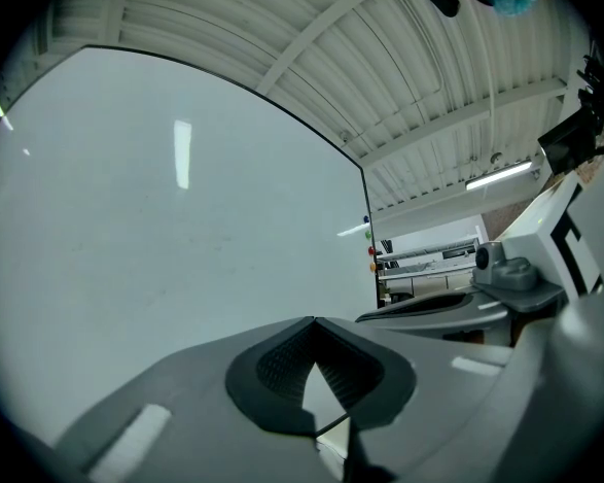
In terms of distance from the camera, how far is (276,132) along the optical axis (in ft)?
1.24

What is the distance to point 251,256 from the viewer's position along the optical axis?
0.26 metres

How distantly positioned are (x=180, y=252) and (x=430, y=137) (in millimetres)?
2266

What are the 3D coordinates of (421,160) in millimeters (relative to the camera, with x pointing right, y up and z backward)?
(1714, 1189, -1744)

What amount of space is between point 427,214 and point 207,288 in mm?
3678

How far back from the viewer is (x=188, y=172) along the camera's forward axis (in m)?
0.23

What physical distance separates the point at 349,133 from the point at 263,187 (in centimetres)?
186.5

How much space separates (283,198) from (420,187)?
308.6 cm

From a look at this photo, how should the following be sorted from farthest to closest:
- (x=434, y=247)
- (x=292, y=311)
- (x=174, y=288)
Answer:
(x=434, y=247)
(x=292, y=311)
(x=174, y=288)

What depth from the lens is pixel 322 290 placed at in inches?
13.43

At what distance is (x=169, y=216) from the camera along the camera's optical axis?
0.20m

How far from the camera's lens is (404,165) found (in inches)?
75.22

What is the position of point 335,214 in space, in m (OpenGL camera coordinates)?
(0.098, 0.078, -0.441)

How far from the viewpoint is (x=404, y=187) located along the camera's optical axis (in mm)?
2395

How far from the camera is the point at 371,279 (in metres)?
0.48

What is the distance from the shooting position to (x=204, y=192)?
0.779 feet

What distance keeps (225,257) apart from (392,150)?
7.039 feet

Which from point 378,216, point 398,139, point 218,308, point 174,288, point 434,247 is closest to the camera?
point 174,288

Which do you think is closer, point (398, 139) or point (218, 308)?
point (218, 308)

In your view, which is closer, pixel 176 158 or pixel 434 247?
pixel 176 158

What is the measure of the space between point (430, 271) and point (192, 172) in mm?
3979

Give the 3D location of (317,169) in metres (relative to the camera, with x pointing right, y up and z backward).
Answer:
(0.045, 0.218, -0.443)

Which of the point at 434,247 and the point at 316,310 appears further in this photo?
the point at 434,247
